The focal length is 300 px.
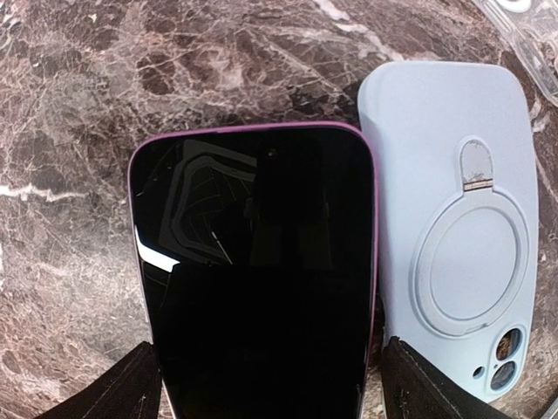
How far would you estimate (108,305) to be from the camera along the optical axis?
10.6 cm

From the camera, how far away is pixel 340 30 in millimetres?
96

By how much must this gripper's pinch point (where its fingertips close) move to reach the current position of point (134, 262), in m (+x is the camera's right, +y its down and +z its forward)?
(-0.052, -0.032, 0.010)

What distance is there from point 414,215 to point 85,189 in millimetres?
121

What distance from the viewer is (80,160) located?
0.10 meters

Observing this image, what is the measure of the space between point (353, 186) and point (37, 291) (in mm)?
141

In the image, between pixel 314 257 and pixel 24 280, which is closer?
pixel 314 257

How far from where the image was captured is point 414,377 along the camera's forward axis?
2.86 inches

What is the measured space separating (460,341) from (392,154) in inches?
3.07

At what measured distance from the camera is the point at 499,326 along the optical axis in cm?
9.2

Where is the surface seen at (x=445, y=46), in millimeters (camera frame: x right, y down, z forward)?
(71, -67, 95)

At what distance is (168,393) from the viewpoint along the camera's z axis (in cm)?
9.3

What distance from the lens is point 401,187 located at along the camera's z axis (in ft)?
0.29

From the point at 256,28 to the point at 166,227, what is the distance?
0.08 metres

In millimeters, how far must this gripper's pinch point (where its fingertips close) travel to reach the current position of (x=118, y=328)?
65

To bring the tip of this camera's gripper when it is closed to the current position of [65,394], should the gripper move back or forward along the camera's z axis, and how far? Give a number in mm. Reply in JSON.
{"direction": "forward", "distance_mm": 18}

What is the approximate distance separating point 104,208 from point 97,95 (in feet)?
0.15

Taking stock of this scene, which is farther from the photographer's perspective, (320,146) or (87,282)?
(87,282)

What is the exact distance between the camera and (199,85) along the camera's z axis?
9.8 cm

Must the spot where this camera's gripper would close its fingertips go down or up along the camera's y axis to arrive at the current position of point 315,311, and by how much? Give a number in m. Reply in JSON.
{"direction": "up", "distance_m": 0.022}

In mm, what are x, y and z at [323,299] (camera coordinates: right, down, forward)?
(15, 26, 84)

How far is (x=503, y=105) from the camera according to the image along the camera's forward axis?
86 millimetres

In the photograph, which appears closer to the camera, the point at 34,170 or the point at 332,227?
the point at 332,227

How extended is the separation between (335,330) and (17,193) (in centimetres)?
14.4

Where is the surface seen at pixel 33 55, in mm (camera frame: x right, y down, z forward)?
(-112, -73, 97)
